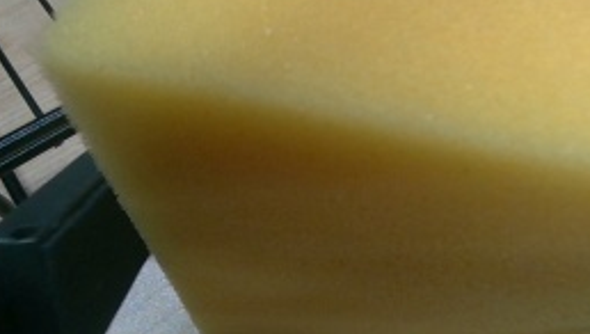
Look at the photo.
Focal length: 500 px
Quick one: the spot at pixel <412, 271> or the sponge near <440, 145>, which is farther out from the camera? It's the spot at pixel <412, 271>.
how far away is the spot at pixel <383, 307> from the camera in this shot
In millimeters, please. Depth: 80 mm.
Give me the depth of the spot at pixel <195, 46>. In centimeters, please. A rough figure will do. The camera is 4 cm from the spot at pixel <195, 46>.
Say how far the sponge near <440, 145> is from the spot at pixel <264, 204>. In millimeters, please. About 22 mm, straight-line.
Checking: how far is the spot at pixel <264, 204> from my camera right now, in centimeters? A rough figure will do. Approximately 6 cm.
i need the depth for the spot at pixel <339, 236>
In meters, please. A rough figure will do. Maybe 0.06 m.
